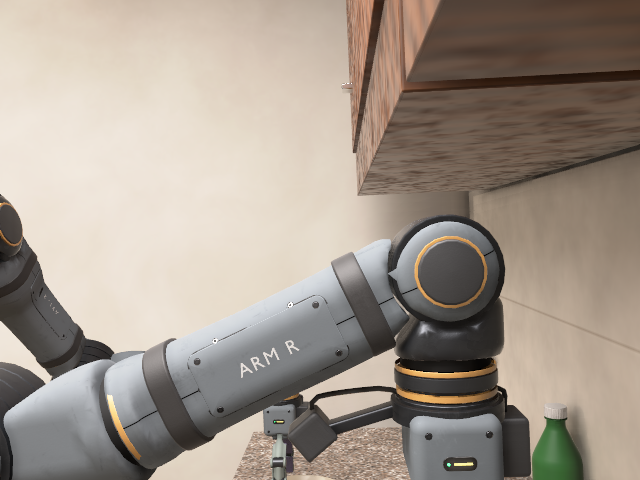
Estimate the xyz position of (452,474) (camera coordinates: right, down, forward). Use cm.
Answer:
(7.5, 13.2, 34.0)

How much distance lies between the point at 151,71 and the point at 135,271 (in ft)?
1.92

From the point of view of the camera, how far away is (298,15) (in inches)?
68.56

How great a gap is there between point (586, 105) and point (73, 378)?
16.64 inches

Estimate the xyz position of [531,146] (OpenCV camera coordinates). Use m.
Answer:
(0.250, -0.111, 0.713)

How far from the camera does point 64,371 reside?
937 mm

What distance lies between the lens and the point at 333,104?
1741 mm

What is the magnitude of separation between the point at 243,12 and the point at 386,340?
158.9 centimetres

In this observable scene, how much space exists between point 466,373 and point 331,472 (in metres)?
1.06

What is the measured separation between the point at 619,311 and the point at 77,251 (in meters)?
1.49

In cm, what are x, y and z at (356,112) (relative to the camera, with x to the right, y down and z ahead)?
(6.4, -22.4, 105.7)

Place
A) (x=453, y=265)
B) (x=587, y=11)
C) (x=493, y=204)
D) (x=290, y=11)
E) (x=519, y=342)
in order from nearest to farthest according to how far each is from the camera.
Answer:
(x=587, y=11) → (x=453, y=265) → (x=519, y=342) → (x=493, y=204) → (x=290, y=11)

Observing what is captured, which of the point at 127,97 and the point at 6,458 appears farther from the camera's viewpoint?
the point at 127,97

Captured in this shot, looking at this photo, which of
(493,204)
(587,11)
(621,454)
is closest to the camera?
(587,11)

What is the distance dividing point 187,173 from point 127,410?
1.46 metres

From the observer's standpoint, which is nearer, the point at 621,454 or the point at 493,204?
the point at 621,454

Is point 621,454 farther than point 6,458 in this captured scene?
Yes

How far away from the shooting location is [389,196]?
1.74m

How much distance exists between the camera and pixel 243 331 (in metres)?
0.36

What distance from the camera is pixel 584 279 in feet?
2.88

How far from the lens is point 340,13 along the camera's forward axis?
173.7 centimetres

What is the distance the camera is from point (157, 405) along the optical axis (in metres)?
0.36

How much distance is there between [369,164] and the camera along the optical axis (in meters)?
0.87
